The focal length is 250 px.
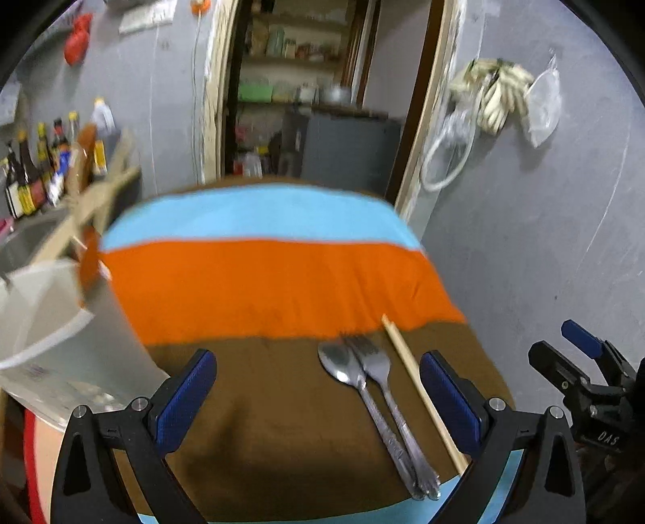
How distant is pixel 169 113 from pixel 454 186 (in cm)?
96.9

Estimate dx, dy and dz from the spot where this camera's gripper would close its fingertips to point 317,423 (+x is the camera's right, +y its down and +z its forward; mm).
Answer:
(-1, 72, 35)

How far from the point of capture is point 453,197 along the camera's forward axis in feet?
2.58

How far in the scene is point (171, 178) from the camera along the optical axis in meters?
0.62

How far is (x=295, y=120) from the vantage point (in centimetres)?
108.1

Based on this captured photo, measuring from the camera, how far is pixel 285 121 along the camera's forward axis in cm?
123.6

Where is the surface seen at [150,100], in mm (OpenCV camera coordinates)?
(-466, -503, 430)

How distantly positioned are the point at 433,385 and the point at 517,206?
0.73m

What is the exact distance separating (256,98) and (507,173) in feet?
5.29

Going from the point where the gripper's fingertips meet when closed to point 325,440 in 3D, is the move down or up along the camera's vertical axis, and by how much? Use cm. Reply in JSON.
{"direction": "down", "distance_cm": 8.2}

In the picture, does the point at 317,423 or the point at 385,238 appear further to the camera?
the point at 385,238

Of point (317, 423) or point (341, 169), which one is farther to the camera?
point (341, 169)

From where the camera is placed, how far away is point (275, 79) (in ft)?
4.64

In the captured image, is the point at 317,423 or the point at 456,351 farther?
the point at 456,351

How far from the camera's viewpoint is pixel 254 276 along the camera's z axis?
0.27m

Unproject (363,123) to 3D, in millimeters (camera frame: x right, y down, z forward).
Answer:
(205, -731, 971)

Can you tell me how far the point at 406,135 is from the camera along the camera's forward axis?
2.602 feet

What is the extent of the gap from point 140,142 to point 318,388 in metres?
0.78

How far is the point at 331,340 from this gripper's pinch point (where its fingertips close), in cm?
10.0

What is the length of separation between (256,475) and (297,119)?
4.278 feet

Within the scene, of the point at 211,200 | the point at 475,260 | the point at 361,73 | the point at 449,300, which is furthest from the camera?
the point at 361,73

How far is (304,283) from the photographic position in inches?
10.94

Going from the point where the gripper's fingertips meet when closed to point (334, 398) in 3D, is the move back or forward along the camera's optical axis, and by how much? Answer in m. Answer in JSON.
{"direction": "forward", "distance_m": 0.053}

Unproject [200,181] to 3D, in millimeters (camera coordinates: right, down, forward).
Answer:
(-363, -307, 663)

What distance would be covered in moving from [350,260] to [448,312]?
0.15 meters

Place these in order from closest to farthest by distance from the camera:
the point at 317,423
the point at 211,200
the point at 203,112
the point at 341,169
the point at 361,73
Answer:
1. the point at 317,423
2. the point at 211,200
3. the point at 203,112
4. the point at 341,169
5. the point at 361,73

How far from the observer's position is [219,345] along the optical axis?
203 millimetres
